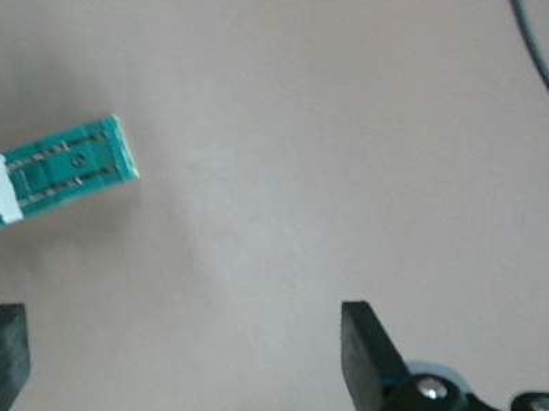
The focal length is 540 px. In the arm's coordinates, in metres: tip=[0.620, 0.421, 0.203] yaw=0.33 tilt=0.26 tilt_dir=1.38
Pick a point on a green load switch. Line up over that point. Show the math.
Green load switch: at (0, 190)
Spot straight below the gripper: (162, 245)
Gap right in the image ≈ -0.100 m
Gap up in the image ≈ 0.039 m
Image right, in the arm's axes = (cos(yaw), sin(yaw)) = (cos(0.33), sin(0.33)) = (0.946, 0.324)
Image up, in the arm's axes = (-sin(yaw), cos(yaw)) = (-0.324, 0.946)
Move = gap right × image right + gap up × image up = -0.100 × (0.946, 0.324) + 0.039 × (-0.324, 0.946) = (-0.107, 0.004) m
Goal = tip + move = (0.620, 0.421) + (-0.107, 0.004) = (0.513, 0.425) m
Length of the move = √((-0.107)² + 0.004²) = 0.107 m
Lined up before moving (within 0.02 m)? 0.107 ≥ 0.02, so no
